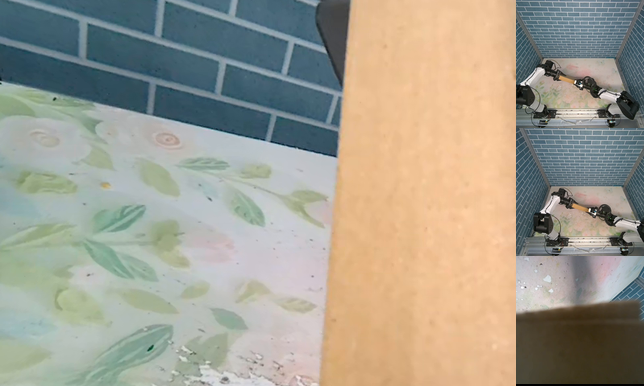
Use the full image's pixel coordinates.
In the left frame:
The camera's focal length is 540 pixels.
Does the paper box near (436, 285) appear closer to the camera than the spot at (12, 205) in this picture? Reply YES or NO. YES
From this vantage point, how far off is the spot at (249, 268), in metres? roughly 0.449 m
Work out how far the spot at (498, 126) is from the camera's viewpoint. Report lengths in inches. roughly 3.6 in
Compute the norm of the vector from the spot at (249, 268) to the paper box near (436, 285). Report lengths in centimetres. roughly 37.1 cm
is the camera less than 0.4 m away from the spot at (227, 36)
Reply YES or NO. NO
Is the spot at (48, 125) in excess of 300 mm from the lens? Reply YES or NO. YES
